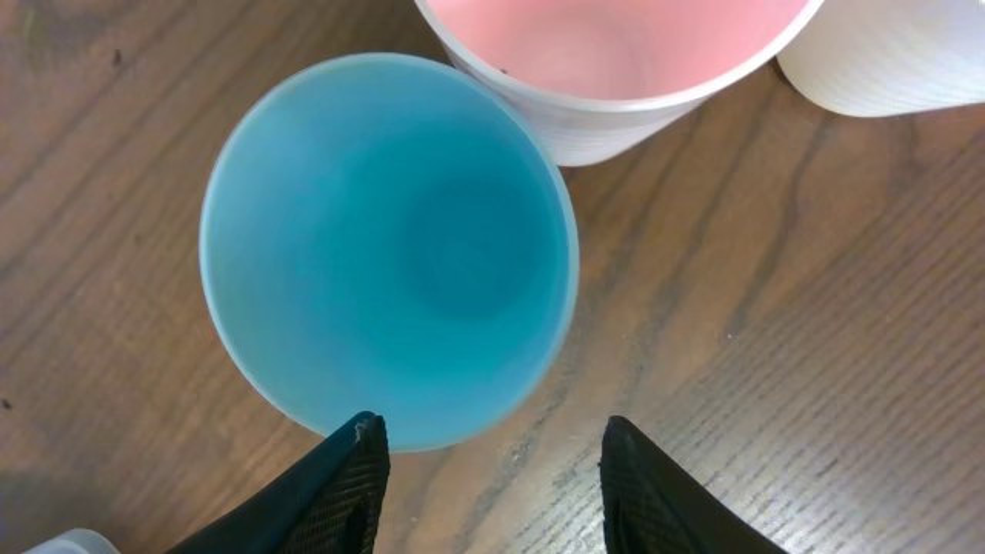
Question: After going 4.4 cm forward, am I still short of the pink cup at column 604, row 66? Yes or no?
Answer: Yes

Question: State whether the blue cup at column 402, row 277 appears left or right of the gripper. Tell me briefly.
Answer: Confirmed: left.

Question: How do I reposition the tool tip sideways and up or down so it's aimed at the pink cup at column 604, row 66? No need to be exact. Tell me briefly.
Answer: Just 4 cm to the right and 7 cm up.

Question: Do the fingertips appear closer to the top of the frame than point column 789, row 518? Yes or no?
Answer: Yes.

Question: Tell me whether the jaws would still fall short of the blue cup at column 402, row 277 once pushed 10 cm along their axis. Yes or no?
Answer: No

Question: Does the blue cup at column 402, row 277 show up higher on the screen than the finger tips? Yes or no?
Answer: Yes.

